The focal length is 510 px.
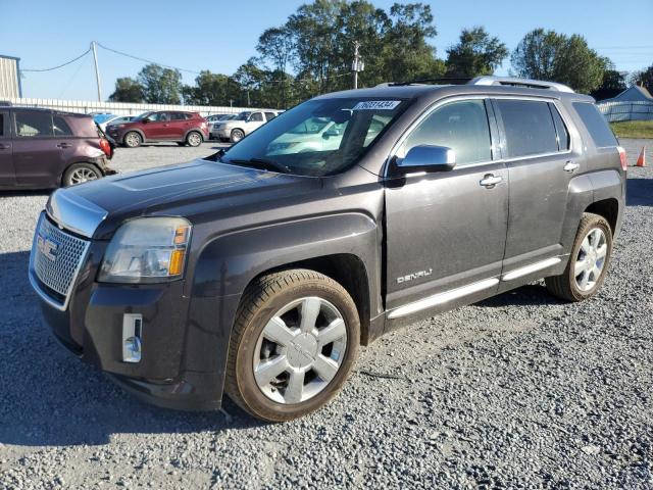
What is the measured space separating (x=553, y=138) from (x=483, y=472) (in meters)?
2.82

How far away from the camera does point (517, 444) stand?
8.44ft

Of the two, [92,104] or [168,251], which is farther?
[92,104]

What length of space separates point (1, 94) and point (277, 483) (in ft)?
159

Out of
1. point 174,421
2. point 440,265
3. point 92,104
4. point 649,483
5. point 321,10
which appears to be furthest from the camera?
point 321,10

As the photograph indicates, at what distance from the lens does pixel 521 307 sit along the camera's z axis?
4453mm

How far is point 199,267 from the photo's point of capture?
238cm

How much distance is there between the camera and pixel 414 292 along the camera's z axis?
319cm

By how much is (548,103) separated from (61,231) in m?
3.74

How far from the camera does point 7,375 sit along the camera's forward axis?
3.16m

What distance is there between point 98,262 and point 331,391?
141cm

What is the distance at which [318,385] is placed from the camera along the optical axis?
2.85 metres

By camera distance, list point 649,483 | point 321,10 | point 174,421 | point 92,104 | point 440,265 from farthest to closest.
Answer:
point 321,10
point 92,104
point 440,265
point 174,421
point 649,483

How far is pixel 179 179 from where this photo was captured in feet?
10.1

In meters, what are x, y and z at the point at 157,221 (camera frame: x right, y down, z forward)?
(-0.80, -0.11, 2.44)

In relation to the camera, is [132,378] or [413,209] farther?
[413,209]

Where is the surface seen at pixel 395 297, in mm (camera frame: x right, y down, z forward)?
(417, 318, 3104)

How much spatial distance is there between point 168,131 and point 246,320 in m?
22.1

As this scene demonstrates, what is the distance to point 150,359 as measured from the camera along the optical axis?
2.40 meters

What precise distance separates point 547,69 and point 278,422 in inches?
3474

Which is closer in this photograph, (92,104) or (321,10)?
(92,104)

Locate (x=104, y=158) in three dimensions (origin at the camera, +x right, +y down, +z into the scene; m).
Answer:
(-4.35, -1.69, 10.04)

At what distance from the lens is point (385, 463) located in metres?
2.42
